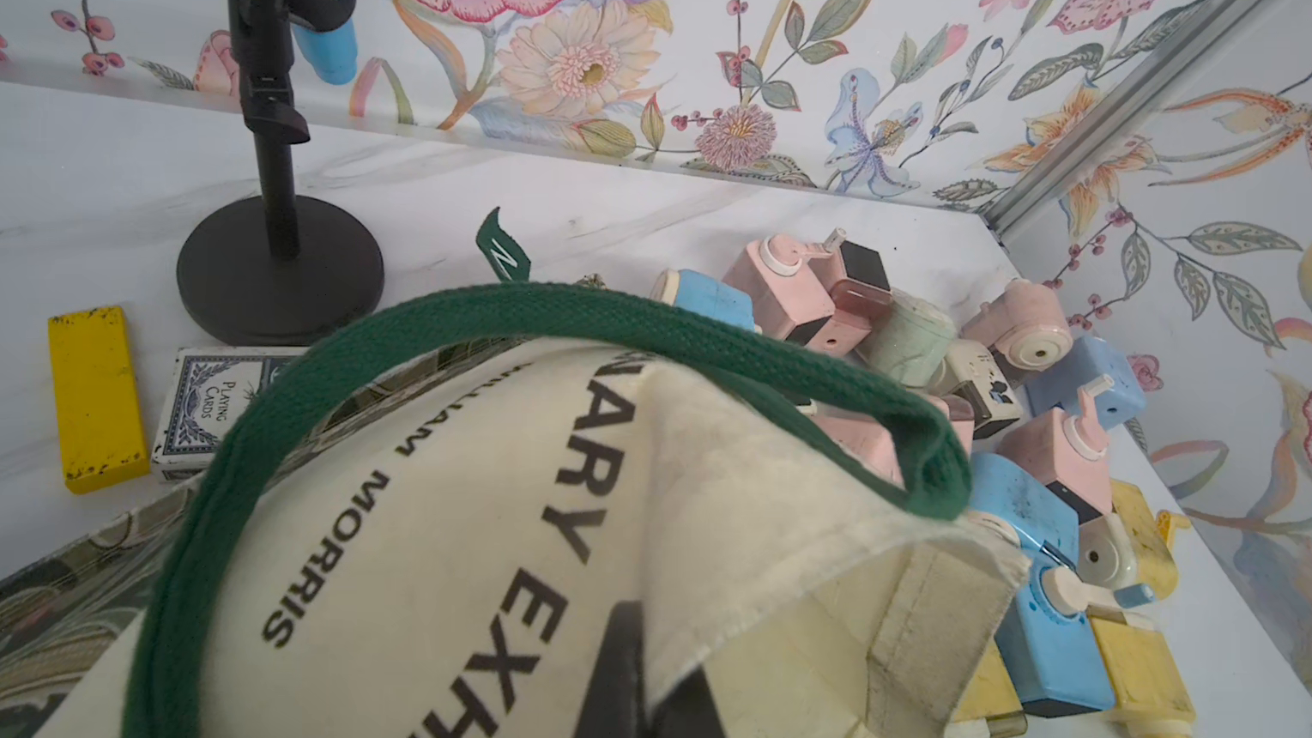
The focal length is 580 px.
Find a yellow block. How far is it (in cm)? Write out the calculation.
Location: (95, 393)
Endpoints: (78, 312), (110, 485)
Size in the image = √((110 - 78)² + (485 - 312)²) = 176 px
Real size ≈ 9.2 cm
Distance from the camera = focal length · real size / size in the image = 580 · 9.2 / 176 = 30.3 cm
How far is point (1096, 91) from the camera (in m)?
0.690
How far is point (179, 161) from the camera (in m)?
0.387
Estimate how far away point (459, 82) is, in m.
0.491
